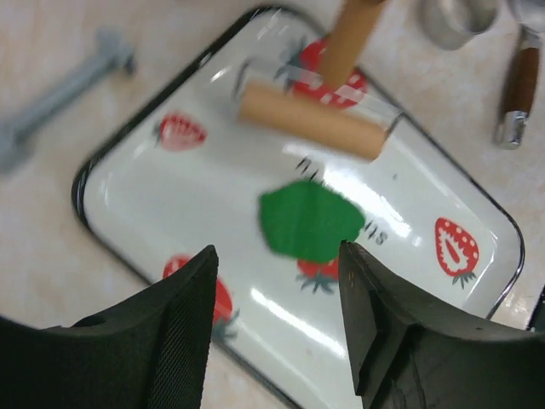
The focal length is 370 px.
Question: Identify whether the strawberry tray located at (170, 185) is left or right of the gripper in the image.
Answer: Left

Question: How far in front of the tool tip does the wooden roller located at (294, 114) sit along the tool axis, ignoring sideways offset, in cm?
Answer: 12.8 centimeters

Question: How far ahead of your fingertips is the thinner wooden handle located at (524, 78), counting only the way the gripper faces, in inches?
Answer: 10.4 inches

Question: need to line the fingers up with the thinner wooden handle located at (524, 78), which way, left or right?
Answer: Right

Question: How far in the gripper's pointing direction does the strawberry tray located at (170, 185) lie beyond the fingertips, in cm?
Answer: 13.1 centimeters

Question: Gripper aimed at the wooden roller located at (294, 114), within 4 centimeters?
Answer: Yes

